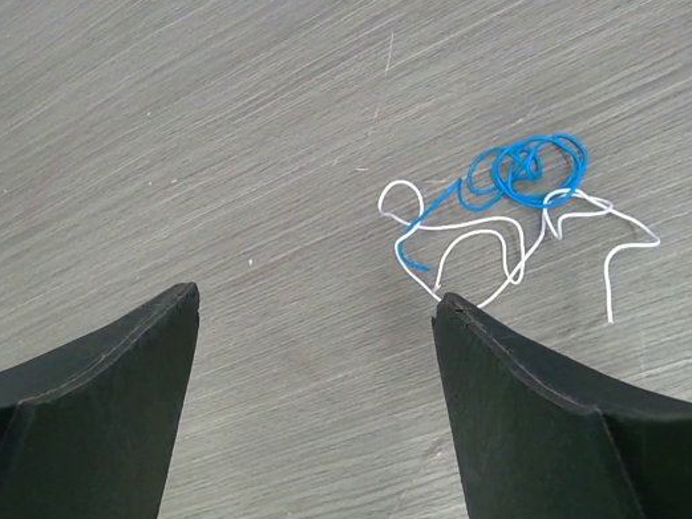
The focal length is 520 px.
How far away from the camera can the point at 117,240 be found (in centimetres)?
38.1

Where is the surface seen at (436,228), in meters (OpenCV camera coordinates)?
(0.050, -0.017, 0.294)

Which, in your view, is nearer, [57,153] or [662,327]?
[662,327]

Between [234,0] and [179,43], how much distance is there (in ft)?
0.175

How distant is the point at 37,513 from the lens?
7.0 cm

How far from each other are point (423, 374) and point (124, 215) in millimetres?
246

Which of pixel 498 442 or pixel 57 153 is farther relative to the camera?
pixel 57 153

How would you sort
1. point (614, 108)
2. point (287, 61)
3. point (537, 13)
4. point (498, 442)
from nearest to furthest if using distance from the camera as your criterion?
1. point (498, 442)
2. point (614, 108)
3. point (537, 13)
4. point (287, 61)

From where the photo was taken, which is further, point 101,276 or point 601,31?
point 101,276

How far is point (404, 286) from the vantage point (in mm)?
310

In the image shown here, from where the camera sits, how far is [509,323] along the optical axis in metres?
0.290

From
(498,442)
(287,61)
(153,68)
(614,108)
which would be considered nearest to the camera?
(498,442)

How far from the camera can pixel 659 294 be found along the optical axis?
270mm

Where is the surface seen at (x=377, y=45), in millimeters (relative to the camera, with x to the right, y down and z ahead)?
(21, -141, 339)

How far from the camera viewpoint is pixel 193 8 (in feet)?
1.288

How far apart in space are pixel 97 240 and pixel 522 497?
1.226 feet

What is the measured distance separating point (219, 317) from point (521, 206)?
0.201 m

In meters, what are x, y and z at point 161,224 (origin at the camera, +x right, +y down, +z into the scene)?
(-0.134, -0.025, 0.370)

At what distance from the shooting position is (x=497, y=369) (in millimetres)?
99

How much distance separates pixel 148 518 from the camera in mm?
111

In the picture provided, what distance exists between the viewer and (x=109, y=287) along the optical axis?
1.236 feet

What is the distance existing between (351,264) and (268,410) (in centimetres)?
10.4

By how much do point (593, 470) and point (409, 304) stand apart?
242mm
